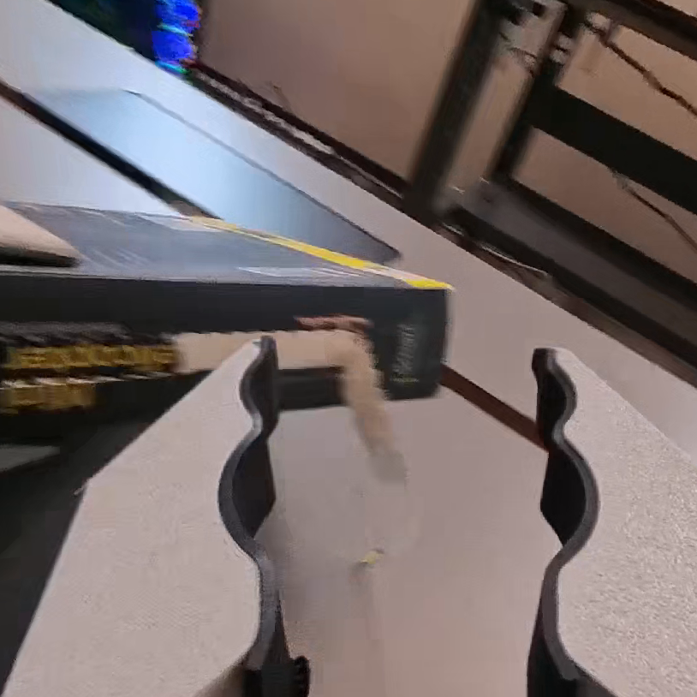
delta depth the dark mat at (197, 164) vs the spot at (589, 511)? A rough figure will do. 409 mm
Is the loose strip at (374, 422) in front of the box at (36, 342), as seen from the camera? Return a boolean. false
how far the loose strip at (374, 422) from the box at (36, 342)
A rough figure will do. 81 mm
